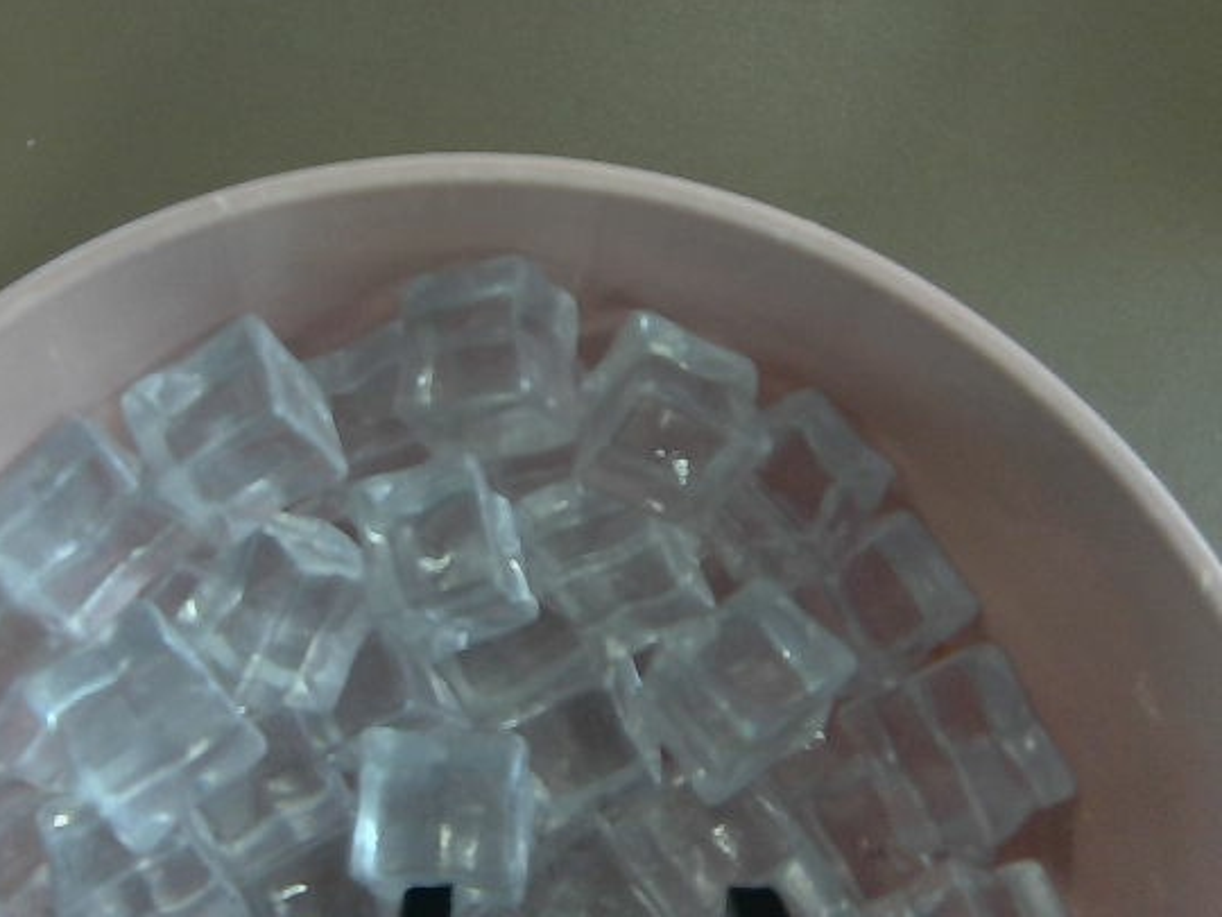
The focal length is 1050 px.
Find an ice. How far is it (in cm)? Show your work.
Location: (234, 431)
Edges: (151, 469), (317, 386)
Size in pixels = sqrt((317 - 151)^2 + (469 - 386)^2) = 186 px
True size: about 2.7 cm
Depth = focal length * true size / size in pixels = 1050 * 2.7 / 186 = 15.2 cm
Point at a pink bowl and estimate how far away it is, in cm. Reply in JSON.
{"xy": [1098, 583], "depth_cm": 13.2}
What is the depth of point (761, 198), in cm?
22.3
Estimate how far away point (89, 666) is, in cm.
15.4
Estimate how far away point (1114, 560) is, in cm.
12.7
